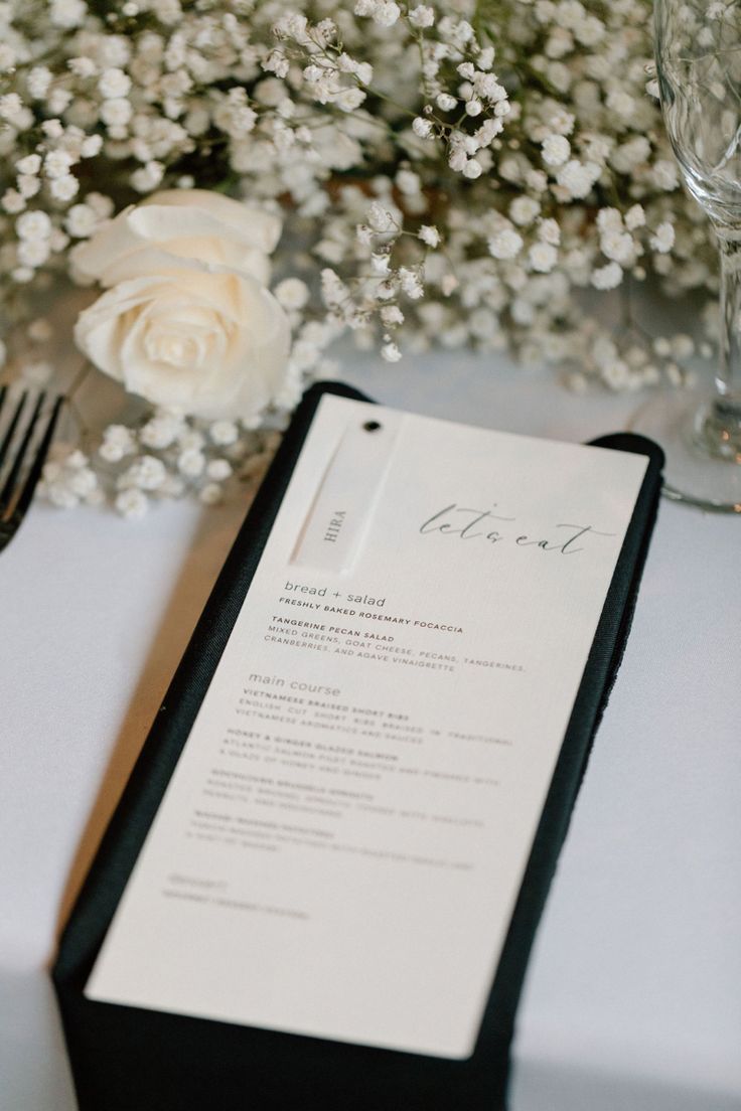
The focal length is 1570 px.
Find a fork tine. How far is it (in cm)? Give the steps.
Location: (38, 461)
Opposite edges: (18, 516), (61, 398)
Size in pixels = sqrt((61 - 18)^2 + (516 - 398)^2) = 126 px
Physical size: about 4.0 cm
Distance from the camera = focal length * physical size / size in pixels = 1570 * 4.0 / 126 = 49.8 cm
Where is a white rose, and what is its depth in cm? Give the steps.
Location: (188, 306)
Opposite edges: (143, 203), (242, 419)
Size in pixels = sqrt((242 - 143)^2 + (419 - 203)^2) = 238 px
Physical size: about 7.2 cm
Distance from the camera = focal length * physical size / size in pixels = 1570 * 7.2 / 238 = 47.5 cm
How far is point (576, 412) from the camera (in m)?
0.519
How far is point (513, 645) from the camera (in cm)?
43.2
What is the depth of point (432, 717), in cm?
41.8
